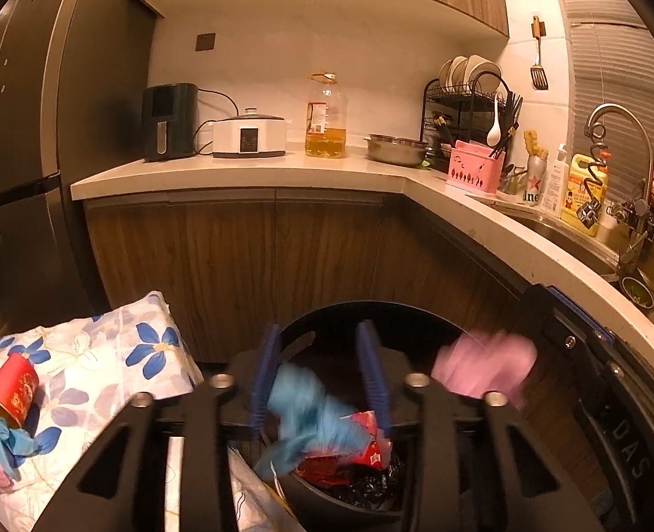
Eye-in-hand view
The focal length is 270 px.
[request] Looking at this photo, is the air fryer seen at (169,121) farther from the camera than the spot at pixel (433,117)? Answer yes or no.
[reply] no
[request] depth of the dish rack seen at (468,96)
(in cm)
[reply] ~79.1 cm
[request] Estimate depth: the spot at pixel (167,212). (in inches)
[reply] ~24.5 in
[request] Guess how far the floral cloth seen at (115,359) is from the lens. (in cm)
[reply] ~25.3 cm
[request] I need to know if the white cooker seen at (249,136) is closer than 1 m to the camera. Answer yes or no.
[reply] yes
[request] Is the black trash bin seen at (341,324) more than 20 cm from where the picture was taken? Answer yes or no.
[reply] yes
